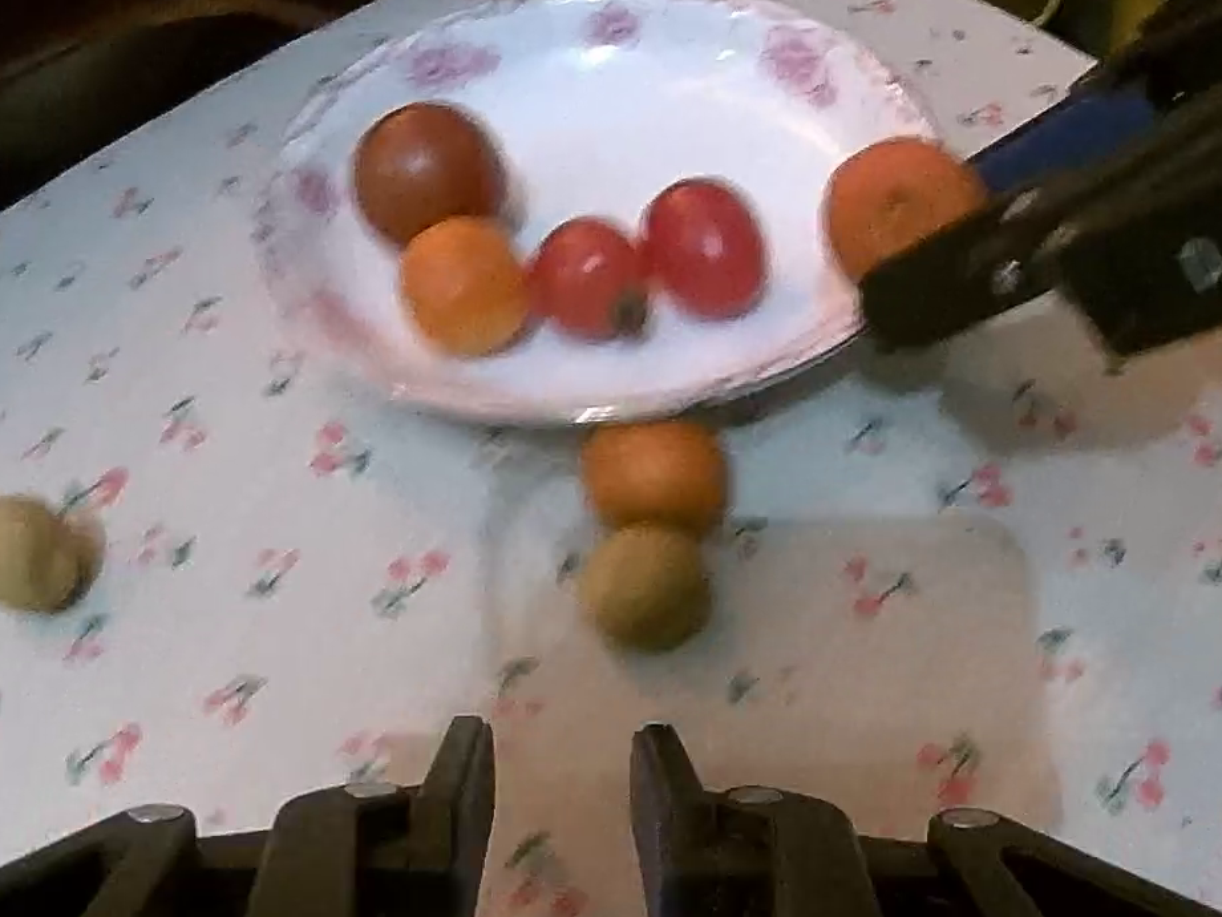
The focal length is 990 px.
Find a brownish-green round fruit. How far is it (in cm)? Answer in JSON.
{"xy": [643, 586], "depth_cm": 18.6}
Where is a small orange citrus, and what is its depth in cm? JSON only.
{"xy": [462, 283], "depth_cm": 22.2}
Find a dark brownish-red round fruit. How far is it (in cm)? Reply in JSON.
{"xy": [428, 172], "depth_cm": 23.4}
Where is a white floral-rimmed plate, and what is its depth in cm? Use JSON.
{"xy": [687, 45], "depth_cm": 28.7}
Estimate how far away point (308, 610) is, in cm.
21.4
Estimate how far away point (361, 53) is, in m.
0.339
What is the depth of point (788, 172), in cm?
26.5
